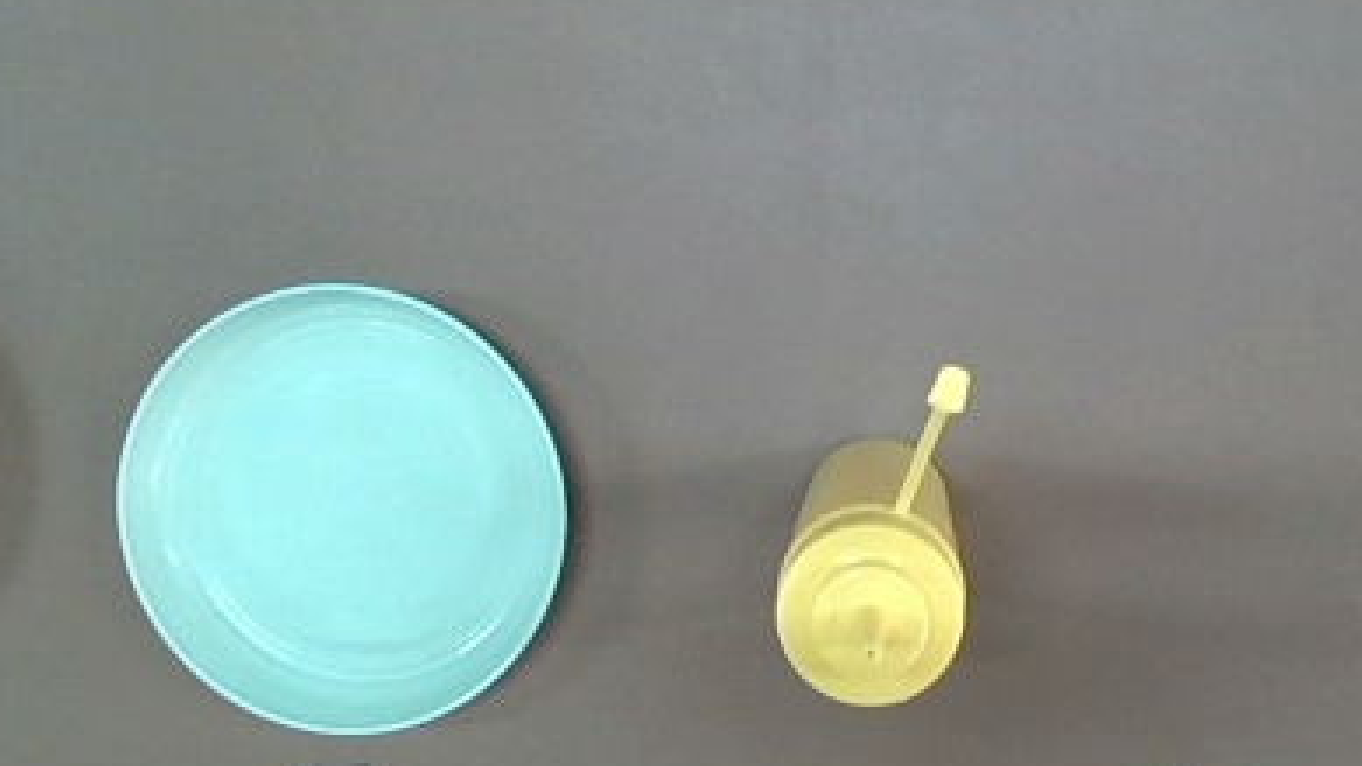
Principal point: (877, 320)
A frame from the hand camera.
Q: Where in 3D space is the yellow bottle, relative to the camera? Use the camera axes x right, y up, z forward and give the answer in cm.
A: (-0.1, -9.0, 43.1)
